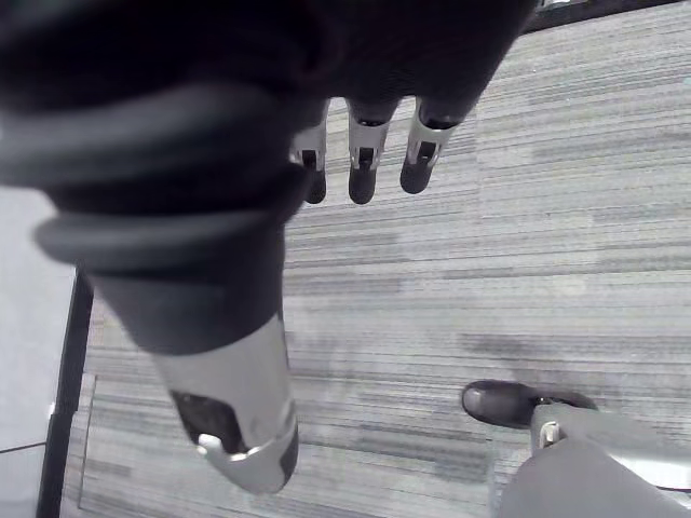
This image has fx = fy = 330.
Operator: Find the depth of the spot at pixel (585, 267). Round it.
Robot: about 52 centimeters
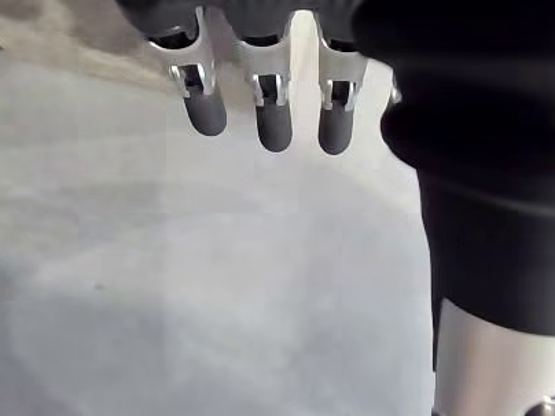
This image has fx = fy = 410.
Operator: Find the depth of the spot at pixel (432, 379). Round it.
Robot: about 17 centimeters
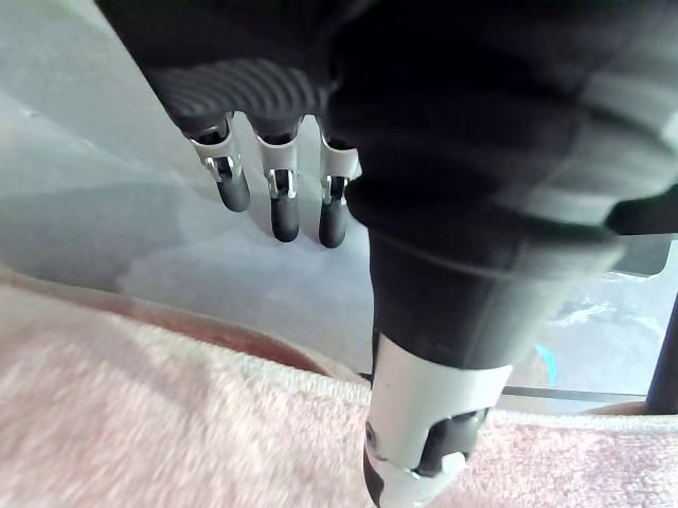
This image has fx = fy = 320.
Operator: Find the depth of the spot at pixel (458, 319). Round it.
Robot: about 6 centimeters
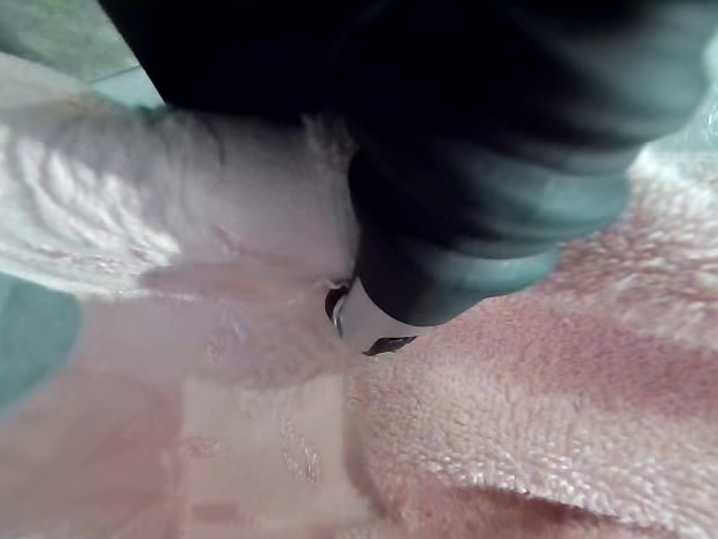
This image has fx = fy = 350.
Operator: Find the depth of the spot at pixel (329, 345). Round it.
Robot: about 13 centimeters
